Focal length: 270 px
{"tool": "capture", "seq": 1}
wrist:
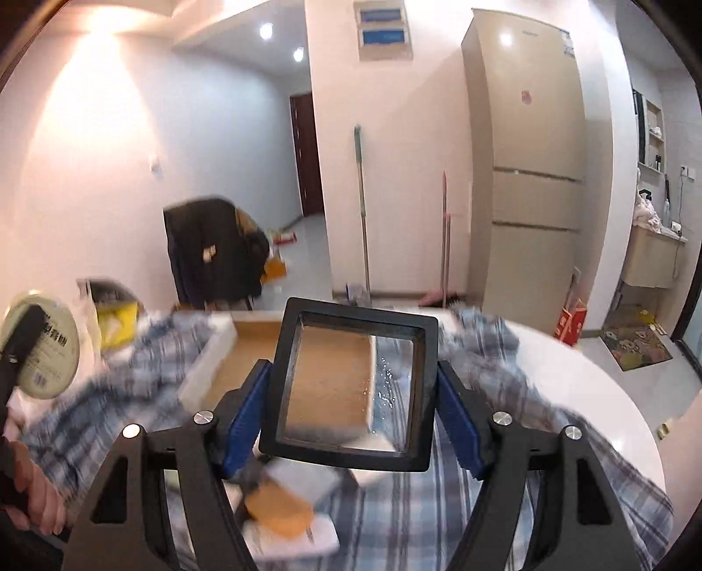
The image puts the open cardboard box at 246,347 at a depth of 41 centimeters.
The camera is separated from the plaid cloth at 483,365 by 30 centimeters.
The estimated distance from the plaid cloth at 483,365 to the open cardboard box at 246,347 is 35 centimeters.
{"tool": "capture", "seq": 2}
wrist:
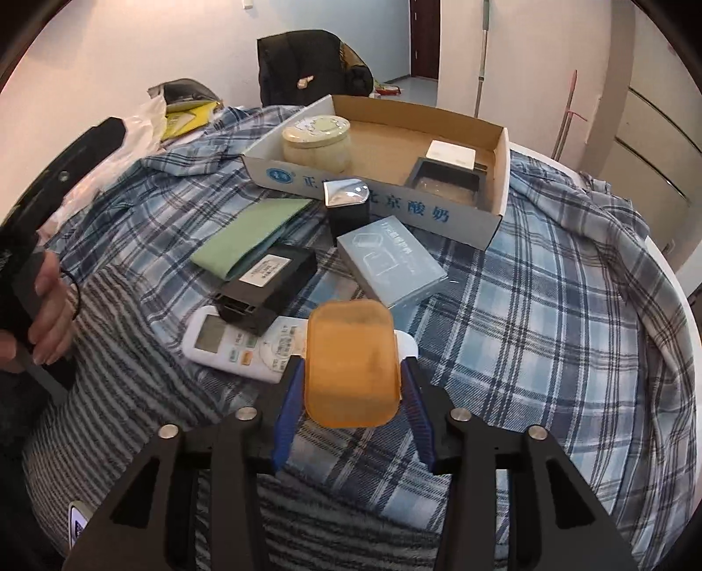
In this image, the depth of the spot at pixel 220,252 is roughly 19 centimeters.
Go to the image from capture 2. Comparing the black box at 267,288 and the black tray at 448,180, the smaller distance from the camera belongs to the black box.
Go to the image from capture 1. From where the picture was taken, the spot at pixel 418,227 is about 161 centimeters away.
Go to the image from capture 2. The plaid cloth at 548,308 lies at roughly 16 centimeters from the camera.
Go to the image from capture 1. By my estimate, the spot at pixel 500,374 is 28 centimeters from the camera.
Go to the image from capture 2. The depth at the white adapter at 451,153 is 23 centimeters.
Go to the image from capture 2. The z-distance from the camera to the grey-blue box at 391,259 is 17 centimeters.
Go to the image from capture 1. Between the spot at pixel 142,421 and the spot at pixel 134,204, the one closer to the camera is the spot at pixel 142,421.
